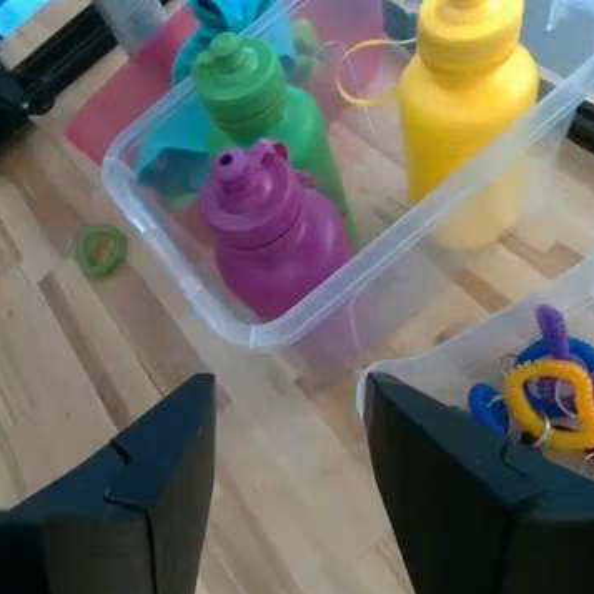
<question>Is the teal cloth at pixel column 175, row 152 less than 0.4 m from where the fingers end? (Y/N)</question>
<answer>Y</answer>
